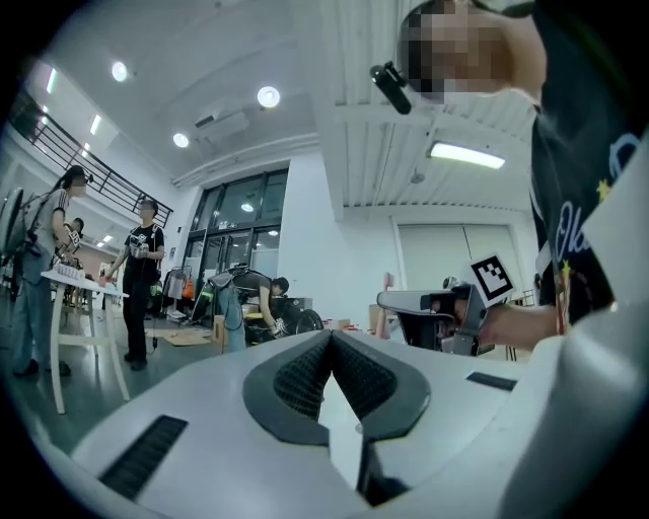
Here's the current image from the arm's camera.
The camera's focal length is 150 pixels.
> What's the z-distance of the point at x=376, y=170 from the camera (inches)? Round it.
Roughly 82 inches from the viewpoint.
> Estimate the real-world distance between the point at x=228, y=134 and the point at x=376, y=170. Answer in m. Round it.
Approximately 4.30 meters.
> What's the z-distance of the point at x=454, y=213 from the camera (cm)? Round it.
I'd estimate 276 centimeters.
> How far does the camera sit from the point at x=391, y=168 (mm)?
I'd estimate 2019 millimeters.
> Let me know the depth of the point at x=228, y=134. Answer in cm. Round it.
The depth is 318 centimeters.
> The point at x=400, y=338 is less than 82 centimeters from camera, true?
no
